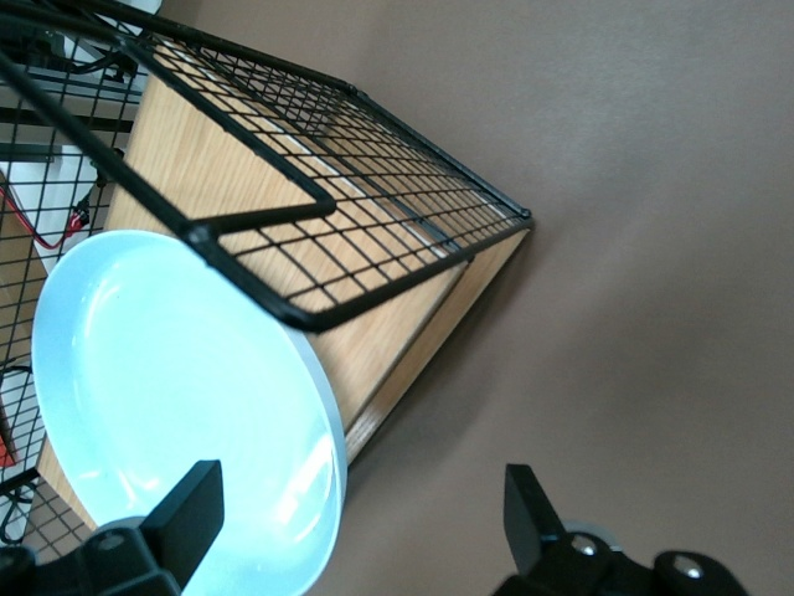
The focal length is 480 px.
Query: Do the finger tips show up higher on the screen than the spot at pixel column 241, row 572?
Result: yes
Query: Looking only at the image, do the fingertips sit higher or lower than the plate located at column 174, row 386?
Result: lower
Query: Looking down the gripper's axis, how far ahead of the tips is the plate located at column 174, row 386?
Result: 66 mm
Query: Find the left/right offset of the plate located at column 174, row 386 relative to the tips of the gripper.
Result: left 96 mm
